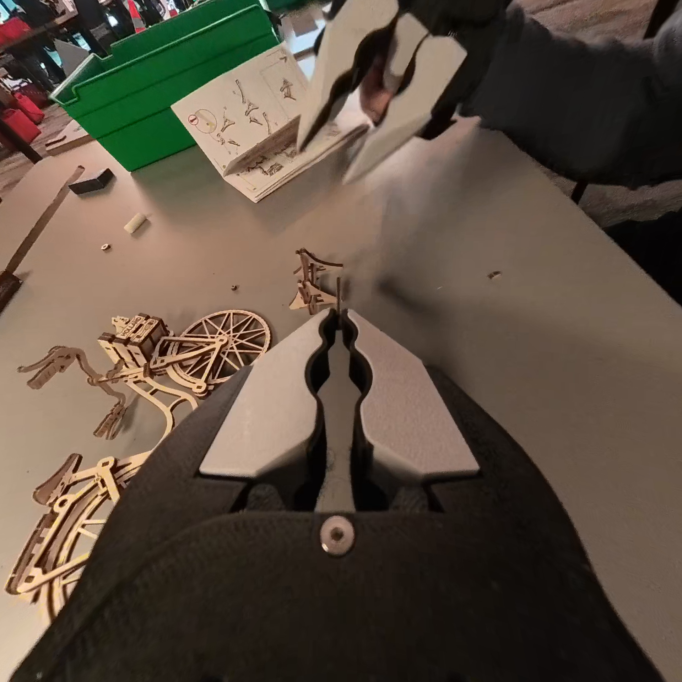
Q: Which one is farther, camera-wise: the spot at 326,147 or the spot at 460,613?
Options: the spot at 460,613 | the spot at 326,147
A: the spot at 326,147
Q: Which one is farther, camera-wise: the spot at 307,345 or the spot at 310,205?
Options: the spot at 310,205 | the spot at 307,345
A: the spot at 310,205
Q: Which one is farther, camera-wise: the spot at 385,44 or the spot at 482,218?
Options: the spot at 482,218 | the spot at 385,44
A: the spot at 482,218
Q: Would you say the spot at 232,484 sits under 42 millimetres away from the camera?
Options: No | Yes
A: No
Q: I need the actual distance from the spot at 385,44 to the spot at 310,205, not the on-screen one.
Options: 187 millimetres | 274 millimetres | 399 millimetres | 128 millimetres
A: 128 millimetres
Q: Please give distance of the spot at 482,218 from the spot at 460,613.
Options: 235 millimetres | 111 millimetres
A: 235 millimetres
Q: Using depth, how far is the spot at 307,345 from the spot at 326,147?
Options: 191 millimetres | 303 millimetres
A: 303 millimetres
